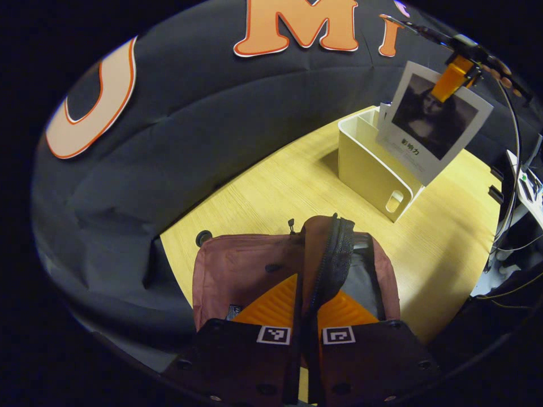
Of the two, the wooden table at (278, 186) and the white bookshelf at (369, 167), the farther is the wooden table.
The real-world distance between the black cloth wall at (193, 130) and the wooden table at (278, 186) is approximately 30.0 centimeters.
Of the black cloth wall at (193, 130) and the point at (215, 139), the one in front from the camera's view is the black cloth wall at (193, 130).
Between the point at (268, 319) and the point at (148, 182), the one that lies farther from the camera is the point at (148, 182).
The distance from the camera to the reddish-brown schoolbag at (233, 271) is 32.8 centimeters.
